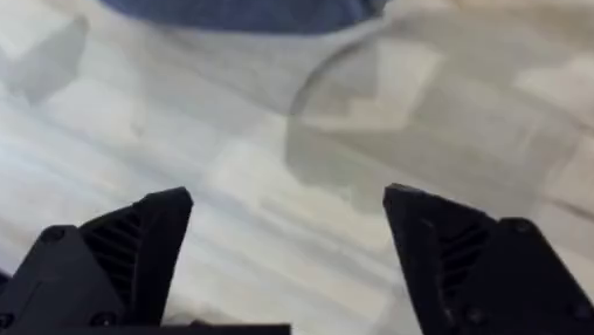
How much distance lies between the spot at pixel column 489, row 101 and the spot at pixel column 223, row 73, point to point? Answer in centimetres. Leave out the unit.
21.8

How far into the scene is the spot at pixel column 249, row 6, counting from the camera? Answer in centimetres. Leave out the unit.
29.6

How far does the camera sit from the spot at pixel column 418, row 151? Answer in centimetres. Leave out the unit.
36.0

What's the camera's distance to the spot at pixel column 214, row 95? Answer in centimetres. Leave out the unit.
37.9

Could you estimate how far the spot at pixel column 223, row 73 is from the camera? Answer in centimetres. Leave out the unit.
37.1

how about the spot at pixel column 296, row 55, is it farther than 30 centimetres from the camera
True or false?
True.

